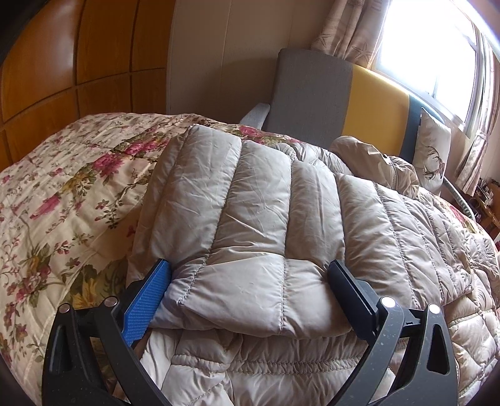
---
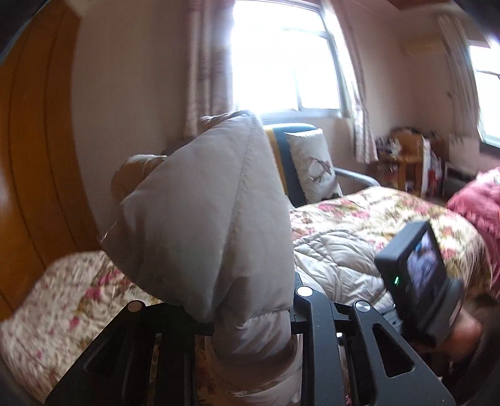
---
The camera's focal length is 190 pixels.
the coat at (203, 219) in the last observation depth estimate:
63 mm
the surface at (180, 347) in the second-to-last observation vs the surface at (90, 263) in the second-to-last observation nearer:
the surface at (180, 347) in the second-to-last observation
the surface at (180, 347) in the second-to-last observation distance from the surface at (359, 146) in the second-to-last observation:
308 mm
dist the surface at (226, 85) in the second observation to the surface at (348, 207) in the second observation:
1131 mm
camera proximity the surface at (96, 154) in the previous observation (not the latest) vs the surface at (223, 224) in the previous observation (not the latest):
the surface at (223, 224) in the previous observation (not the latest)
